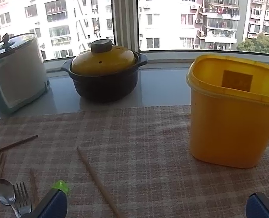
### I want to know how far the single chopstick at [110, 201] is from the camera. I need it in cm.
The camera is 27.5 centimetres from the single chopstick at [110, 201].

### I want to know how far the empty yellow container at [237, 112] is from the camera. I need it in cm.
The camera is 23.9 centimetres from the empty yellow container at [237, 112].

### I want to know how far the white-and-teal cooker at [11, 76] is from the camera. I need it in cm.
The camera is 43.6 centimetres from the white-and-teal cooker at [11, 76].

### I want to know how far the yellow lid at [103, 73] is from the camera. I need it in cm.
The camera is 43.0 centimetres from the yellow lid at [103, 73].

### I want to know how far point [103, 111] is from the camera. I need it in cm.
The camera is 45.0 centimetres from point [103, 111].

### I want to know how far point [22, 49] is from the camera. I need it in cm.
The camera is 43.9 centimetres from point [22, 49].

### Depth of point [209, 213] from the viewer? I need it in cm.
It's 24.8 centimetres away.

